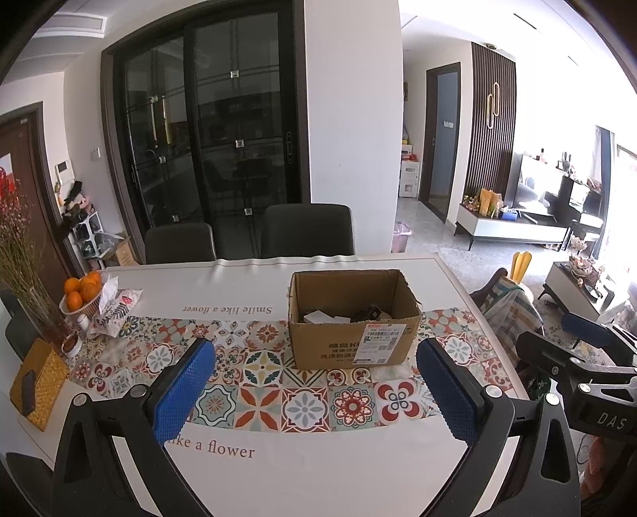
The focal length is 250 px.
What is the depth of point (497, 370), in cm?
42.5
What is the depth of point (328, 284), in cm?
52.6
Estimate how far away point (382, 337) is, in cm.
41.5
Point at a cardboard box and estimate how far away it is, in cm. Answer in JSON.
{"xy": [337, 293], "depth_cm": 54.1}
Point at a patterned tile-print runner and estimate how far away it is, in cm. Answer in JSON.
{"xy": [255, 388], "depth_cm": 44.5}
